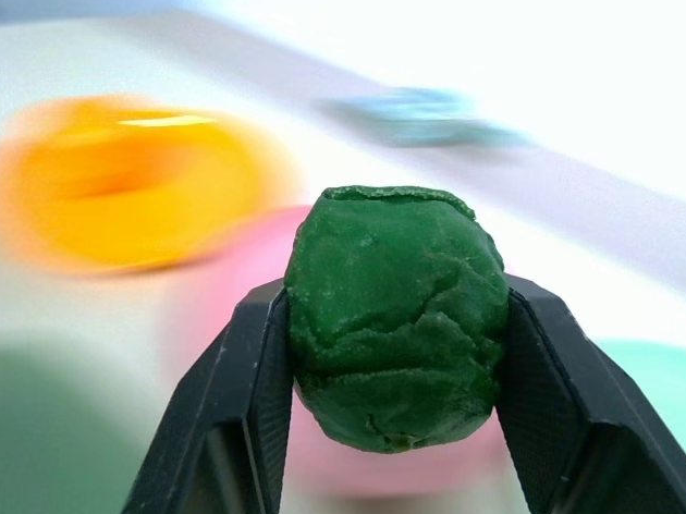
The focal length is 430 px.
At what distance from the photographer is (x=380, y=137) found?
46.6 centimetres

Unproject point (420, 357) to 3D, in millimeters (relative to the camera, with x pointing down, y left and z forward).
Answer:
(17, -13, 70)

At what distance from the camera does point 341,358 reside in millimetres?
71

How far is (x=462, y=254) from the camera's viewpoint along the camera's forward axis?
0.08 m

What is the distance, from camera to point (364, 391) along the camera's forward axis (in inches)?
2.81

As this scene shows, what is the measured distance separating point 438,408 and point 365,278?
0.03m

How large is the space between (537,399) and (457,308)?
1.8 cm

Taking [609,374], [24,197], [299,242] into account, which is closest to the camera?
[609,374]

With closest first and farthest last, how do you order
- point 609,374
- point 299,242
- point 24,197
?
point 609,374, point 299,242, point 24,197

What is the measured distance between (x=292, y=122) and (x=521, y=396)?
1.439 ft

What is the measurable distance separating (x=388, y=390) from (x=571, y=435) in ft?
0.09

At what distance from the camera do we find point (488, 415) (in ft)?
0.26

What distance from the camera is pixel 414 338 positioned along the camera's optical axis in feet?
0.23

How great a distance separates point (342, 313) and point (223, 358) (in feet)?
0.07

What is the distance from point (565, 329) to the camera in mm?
68

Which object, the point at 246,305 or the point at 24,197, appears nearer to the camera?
the point at 246,305

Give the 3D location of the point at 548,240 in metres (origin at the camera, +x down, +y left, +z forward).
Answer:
(-0.014, -0.175, 0.365)

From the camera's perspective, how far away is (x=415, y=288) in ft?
0.23

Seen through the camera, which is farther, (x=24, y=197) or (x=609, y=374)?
(x=24, y=197)

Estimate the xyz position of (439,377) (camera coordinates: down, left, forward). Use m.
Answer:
(0.020, -0.016, 0.071)

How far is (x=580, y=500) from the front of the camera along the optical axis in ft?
0.20

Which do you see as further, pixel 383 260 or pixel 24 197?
pixel 24 197
